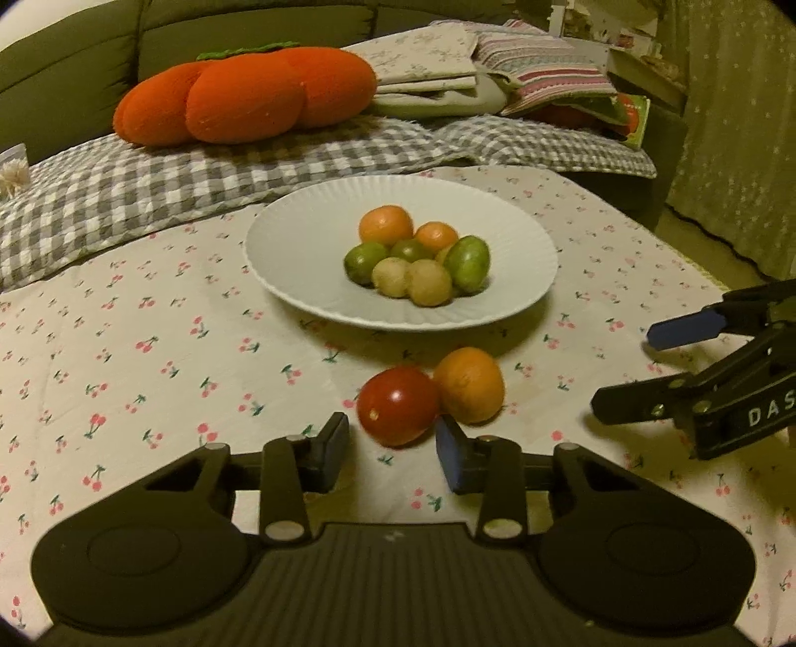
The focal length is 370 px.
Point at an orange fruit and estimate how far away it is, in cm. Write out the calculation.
Location: (468, 378)
Edge pixels: (458, 349), (483, 421)
Apparent size = √((483 - 458)² + (421 - 349)²) = 76 px
Physical size ≈ 3.6 cm
Depth = focal length · physical size / apparent size = 370 · 3.6 / 76 = 17.5 cm
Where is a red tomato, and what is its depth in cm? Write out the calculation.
Location: (399, 400)
Edge pixels: (367, 433), (428, 376)
Apparent size = √((428 - 367)² + (433 - 376)²) = 83 px
Physical size ≈ 3.6 cm
Depth = focal length · physical size / apparent size = 370 · 3.6 / 83 = 16.0 cm
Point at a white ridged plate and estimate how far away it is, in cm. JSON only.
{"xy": [297, 246], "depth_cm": 24.7}
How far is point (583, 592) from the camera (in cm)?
4.1
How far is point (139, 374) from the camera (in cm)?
18.6
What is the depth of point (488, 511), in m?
0.07
